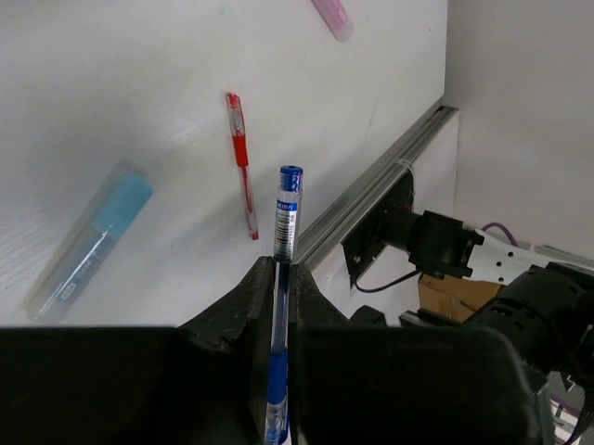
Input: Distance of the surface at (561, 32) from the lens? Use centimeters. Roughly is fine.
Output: I'd estimate 53 cm.
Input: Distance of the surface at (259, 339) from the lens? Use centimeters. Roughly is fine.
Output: I'd estimate 8 cm.
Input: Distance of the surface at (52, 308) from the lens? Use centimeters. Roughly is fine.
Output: I'd estimate 25 cm.
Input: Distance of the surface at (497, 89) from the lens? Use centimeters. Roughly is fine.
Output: I'd estimate 64 cm.
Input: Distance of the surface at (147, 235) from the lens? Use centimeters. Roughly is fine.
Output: I'd estimate 29 cm.
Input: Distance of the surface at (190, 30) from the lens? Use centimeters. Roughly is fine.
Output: I'd estimate 27 cm.
